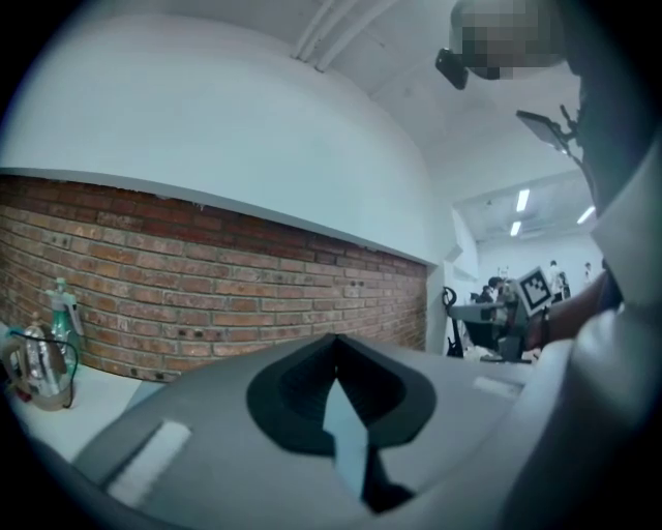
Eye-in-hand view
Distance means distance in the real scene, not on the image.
Determine the distance from the spot at pixel (452, 291) to the spot at pixel (366, 141).
134.9 cm
Which of these is closer to the viewer: the spot at pixel (469, 271) or the spot at pixel (452, 291)?
The spot at pixel (452, 291)
Is the spot at pixel (398, 166) or the spot at pixel (300, 289) the nearer one?
The spot at pixel (300, 289)
Are the camera and the spot at pixel (288, 246) separated by more than 30 cm?
Yes
Check whether the distance from the camera to the spot at pixel (347, 345) exceeds 6.4 cm.
Yes
